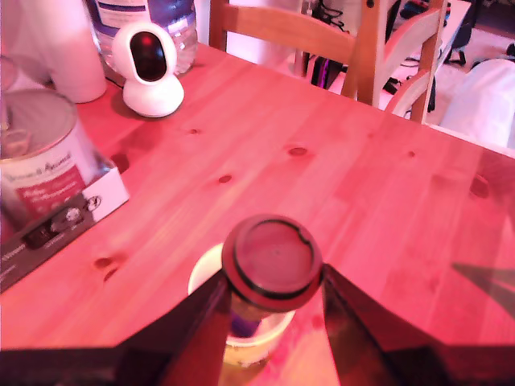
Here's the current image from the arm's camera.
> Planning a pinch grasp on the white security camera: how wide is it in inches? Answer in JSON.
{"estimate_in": 3}
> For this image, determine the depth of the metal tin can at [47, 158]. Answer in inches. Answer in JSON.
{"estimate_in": 12}
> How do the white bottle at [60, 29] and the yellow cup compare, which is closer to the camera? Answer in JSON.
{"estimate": "yellow cup"}
